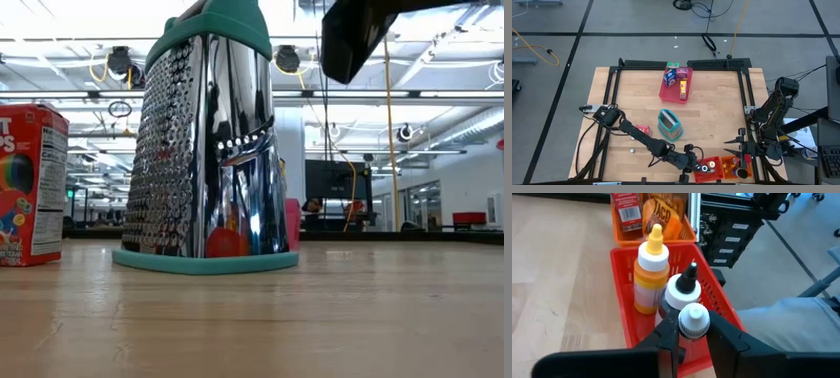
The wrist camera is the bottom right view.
For the yellow-capped orange bottle at x=649, y=275, the width is 3.4cm.
For the small white-capped bottle at x=692, y=320, the width is 1.7cm.
For the white ribbed cap at x=692, y=332, the width is 1.7cm.
The 3D distance between the small white-capped bottle at x=692, y=320 and the orange bin at x=666, y=224 comes to 17.1cm.
In the comparison between the small white-capped bottle at x=692, y=320 and the yellow-capped orange bottle at x=649, y=275, the closer to the camera is the small white-capped bottle.
Measured from the camera, the white ribbed cap at x=692, y=332 is 8.6cm away.
